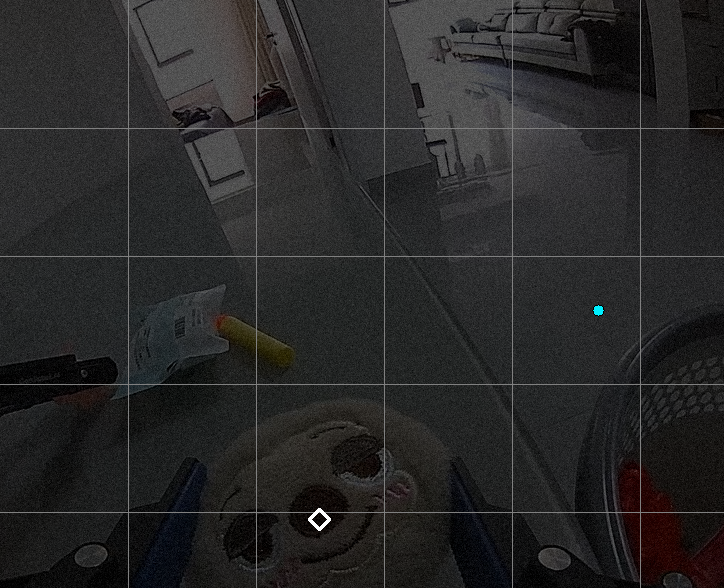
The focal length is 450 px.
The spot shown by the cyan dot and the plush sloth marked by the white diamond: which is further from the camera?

The spot shown by the cyan dot

